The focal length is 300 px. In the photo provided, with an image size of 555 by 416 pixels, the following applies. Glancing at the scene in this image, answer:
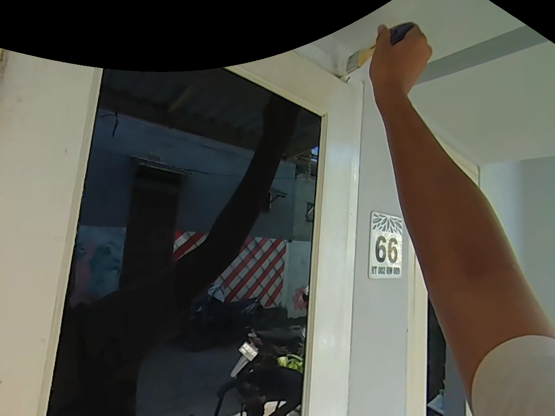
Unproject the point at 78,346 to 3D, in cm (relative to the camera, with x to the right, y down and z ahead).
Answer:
(-40.3, 28.1, 60.7)

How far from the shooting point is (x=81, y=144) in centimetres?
31.0

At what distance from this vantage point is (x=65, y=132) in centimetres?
30.1

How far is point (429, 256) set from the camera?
1.055 feet

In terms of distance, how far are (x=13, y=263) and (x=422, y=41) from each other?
562mm

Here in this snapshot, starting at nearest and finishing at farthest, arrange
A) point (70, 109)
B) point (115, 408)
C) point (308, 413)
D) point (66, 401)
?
1. point (70, 109)
2. point (308, 413)
3. point (66, 401)
4. point (115, 408)

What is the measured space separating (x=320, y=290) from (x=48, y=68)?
481 millimetres

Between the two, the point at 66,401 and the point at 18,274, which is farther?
the point at 66,401

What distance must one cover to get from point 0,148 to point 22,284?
0.13 meters

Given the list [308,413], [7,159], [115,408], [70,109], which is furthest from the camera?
[115,408]

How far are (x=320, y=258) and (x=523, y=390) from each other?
13.96 inches

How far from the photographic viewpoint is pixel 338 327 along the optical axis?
569mm

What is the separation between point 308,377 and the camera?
506mm

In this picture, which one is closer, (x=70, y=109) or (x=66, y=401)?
(x=70, y=109)

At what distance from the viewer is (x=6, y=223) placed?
10.71 inches

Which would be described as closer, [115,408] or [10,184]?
[10,184]

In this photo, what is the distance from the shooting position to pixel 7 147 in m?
0.27

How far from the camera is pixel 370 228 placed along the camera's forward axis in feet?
2.20

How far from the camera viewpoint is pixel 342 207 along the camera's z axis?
22.83 inches

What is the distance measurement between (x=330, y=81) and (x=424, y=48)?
178 millimetres

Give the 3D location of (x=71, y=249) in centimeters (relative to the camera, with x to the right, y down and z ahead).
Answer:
(-21.0, 4.2, 30.4)

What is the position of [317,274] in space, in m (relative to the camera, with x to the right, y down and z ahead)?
(0.071, 0.119, 0.533)

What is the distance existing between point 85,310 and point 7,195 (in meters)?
0.45
